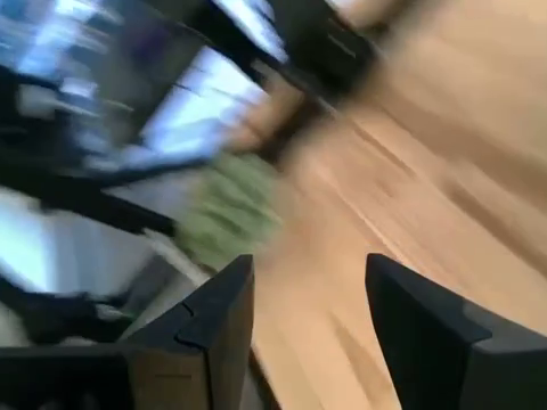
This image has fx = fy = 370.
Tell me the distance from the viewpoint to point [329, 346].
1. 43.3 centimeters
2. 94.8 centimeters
1
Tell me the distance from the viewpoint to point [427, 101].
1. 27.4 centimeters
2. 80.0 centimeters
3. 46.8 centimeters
3
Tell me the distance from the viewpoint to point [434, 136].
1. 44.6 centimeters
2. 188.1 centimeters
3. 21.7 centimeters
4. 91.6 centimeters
1
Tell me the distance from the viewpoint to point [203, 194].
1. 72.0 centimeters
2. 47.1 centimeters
2
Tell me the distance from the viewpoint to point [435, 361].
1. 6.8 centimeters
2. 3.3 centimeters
1
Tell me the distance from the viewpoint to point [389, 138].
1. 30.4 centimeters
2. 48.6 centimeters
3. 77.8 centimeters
2
